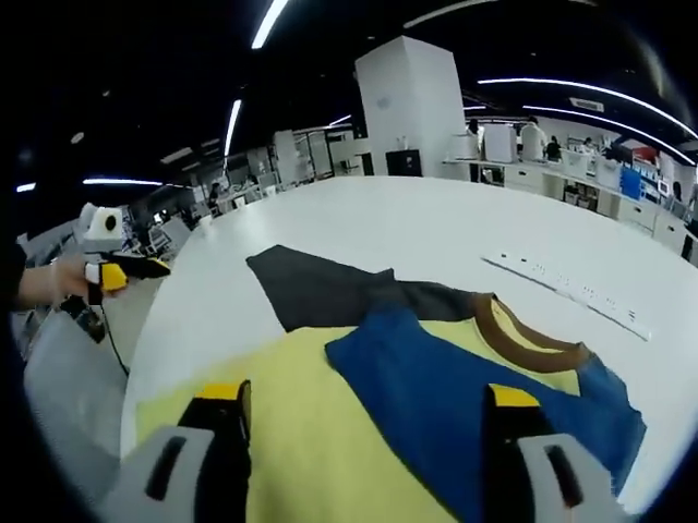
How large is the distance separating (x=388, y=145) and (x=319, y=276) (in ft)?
9.156

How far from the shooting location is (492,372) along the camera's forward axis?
152 mm

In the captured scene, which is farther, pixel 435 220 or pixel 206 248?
pixel 206 248

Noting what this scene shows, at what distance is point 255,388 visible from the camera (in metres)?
0.175

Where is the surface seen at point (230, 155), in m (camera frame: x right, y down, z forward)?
(-3.308, -3.062, 4.466)

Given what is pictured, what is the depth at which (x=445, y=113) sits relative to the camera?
7.053 ft

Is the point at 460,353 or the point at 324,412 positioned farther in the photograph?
the point at 460,353

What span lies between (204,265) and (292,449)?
534 mm

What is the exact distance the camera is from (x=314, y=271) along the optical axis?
13.90 inches

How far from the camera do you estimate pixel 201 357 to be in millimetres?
215

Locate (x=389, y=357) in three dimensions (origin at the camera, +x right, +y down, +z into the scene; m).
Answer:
(0.022, 0.067, 0.182)

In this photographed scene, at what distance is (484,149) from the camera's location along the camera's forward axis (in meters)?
1.773

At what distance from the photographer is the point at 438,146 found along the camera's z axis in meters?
2.275

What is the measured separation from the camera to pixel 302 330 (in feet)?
0.759

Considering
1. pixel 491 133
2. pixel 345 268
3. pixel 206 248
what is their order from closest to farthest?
pixel 345 268 → pixel 206 248 → pixel 491 133

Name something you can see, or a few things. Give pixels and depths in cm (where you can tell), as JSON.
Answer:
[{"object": "brown collar", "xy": [513, 332], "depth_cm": 17.5}, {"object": "blue sleeve", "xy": [458, 381], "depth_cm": 15.3}, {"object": "dark grey sleeve", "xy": [311, 289], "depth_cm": 31.1}, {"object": "table", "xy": [436, 223], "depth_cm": 45.8}, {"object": "long white strip", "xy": [567, 289]}]

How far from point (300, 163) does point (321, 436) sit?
6049 mm

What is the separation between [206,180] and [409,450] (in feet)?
20.800
